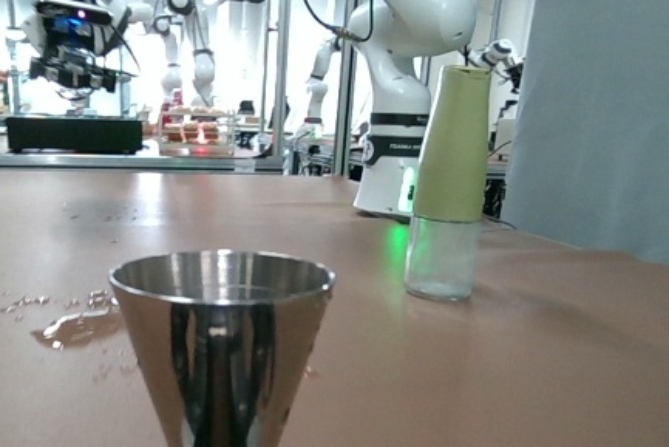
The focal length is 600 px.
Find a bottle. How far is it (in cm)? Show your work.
Pixel: (448, 200)
Opposite edges: (436, 297), (465, 67)
Apparent span = √((465 − 436)² + (297 − 67)²) = 232 px
Real span ≈ 22.9 cm
Depth = focal length × real span ÷ apparent span = 600 × 22.9 ÷ 232 = 59.2 cm
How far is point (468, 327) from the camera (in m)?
0.549
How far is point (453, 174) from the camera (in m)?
0.592
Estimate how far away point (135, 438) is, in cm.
34.1
